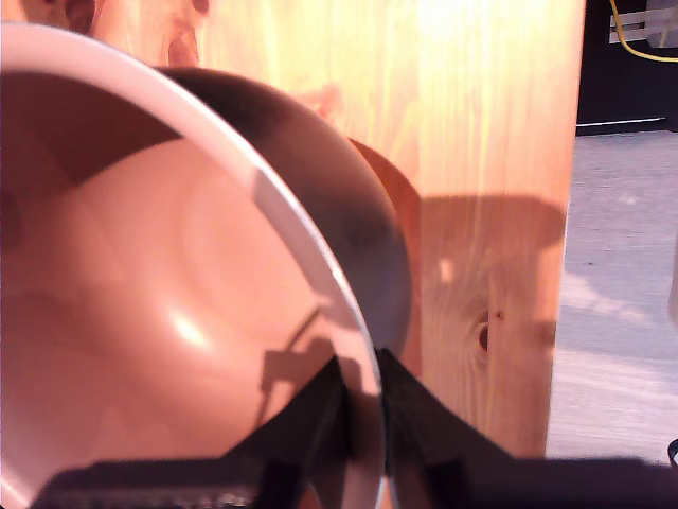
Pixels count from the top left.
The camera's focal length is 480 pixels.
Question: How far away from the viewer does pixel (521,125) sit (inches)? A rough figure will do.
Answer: 11

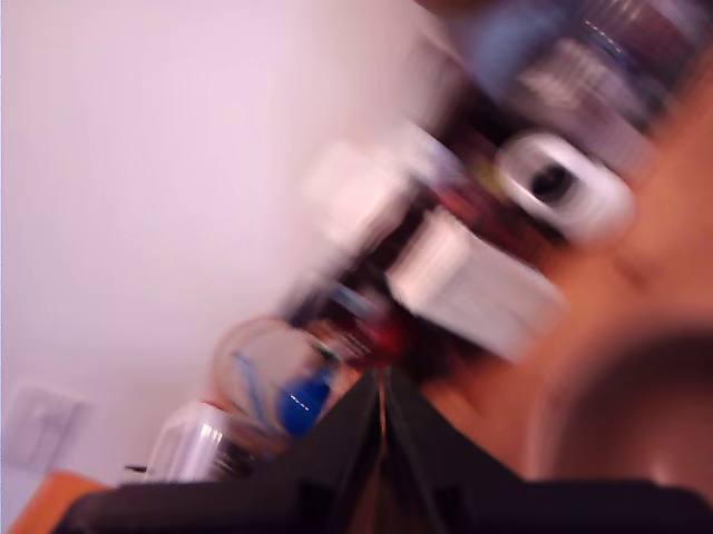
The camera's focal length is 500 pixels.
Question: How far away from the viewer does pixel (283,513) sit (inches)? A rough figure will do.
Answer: 2

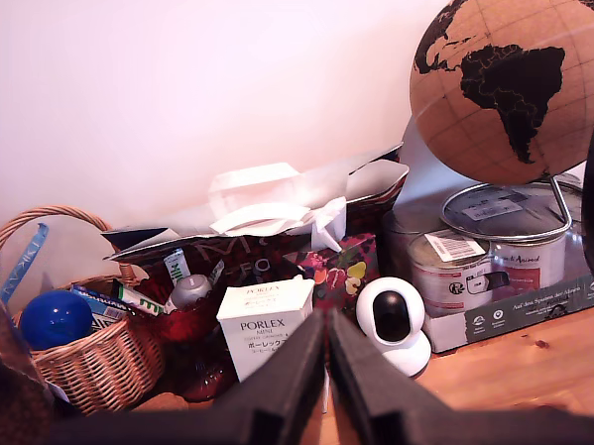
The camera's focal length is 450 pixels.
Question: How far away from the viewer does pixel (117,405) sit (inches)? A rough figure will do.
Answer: 20

